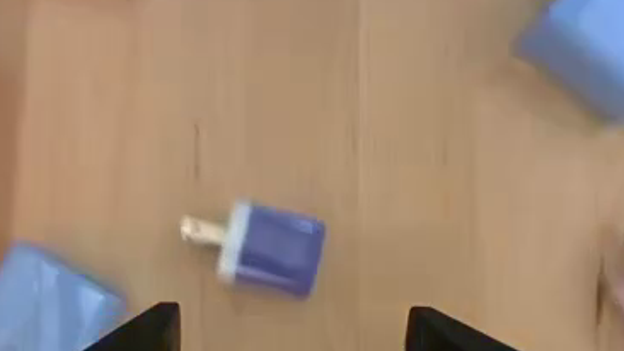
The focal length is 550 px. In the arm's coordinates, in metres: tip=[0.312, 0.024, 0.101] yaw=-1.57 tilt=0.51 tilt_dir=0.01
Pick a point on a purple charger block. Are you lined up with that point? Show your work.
Purple charger block: at (270, 249)
Spot straight below the gripper: (268, 326)
Offset right in the image ≈ 0.000 m
Offset up in the image ≈ 0.026 m
Image right, in the arm's axes = (cos(yaw), sin(yaw)) = (cos(-1.57), sin(-1.57)) = (0.001, -1.000)
Image up, in the arm's axes = (-sin(yaw), cos(yaw)) = (1.000, 0.001)
Move = offset right · image right + offset up · image up = 0.000 · (0.001, -1.000) + 0.026 · (1.000, 0.001) = (0.026, 0.000) m
Goal = tip + move = (0.312, 0.024) + (0.026, 0.000) = (0.338, 0.024) m
Distance to move = √(0.026² + 0.000²) = 0.026 m
Lined up (within 0.02 m)? 0.026 ≥ 0.02, so no
